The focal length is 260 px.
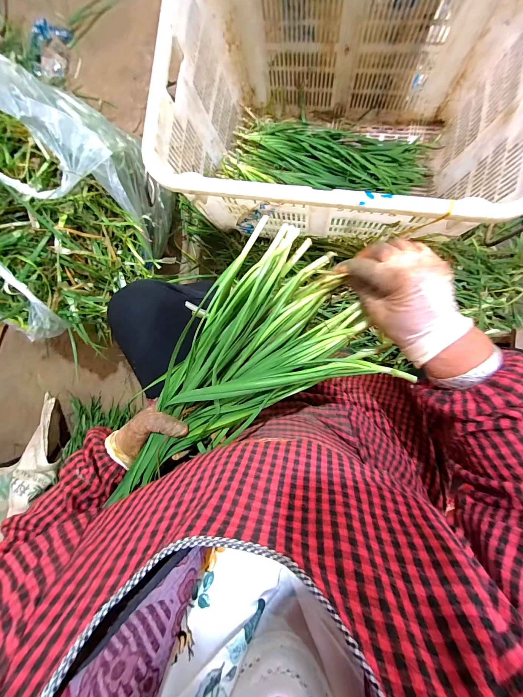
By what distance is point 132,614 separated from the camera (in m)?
0.149

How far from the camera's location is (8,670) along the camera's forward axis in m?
0.150

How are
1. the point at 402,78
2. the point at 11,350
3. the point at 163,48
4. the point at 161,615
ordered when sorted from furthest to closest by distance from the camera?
the point at 11,350 > the point at 402,78 > the point at 163,48 > the point at 161,615

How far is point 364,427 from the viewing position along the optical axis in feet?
1.228

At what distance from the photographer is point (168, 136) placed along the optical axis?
1.718 feet

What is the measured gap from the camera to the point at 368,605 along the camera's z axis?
0.150 meters

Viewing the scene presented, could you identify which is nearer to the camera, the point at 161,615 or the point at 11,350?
the point at 161,615

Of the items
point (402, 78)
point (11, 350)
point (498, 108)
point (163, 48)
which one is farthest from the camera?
point (11, 350)

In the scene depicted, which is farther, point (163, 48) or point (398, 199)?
point (163, 48)

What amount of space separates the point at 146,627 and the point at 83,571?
8.3cm

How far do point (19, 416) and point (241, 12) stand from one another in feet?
4.422

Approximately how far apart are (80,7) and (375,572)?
1.613m

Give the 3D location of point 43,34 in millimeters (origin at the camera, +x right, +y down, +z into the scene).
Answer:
(-708, -1023, 850)

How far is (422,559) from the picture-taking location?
0.177 meters

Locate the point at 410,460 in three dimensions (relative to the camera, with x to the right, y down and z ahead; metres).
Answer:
(0.222, 0.167, 0.393)

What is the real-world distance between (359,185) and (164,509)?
2.860 ft

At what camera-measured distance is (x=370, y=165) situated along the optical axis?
2.365 feet

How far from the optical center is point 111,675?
133 mm

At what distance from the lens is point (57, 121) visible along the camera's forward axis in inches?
17.60

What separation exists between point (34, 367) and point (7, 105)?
781 millimetres

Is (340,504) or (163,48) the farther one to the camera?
(163,48)

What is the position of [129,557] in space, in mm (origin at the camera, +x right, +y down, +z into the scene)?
(-95, 150, 192)

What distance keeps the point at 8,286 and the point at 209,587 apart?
650 millimetres
